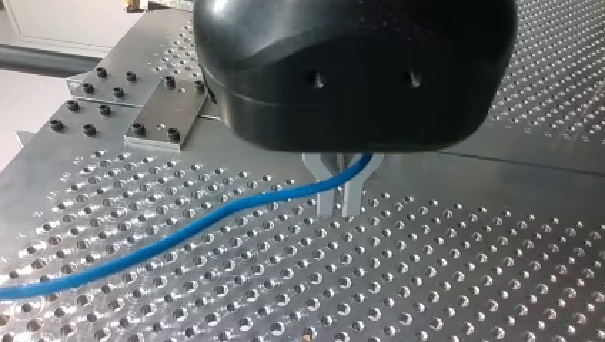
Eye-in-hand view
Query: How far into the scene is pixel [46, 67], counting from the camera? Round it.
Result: 51 centimeters
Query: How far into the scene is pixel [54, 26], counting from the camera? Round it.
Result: 167 centimeters
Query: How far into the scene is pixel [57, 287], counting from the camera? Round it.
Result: 27 centimeters
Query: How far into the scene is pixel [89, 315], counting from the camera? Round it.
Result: 26 centimeters
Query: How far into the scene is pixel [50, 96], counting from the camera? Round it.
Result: 153 centimeters
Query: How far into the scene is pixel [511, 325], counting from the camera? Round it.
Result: 28 centimeters
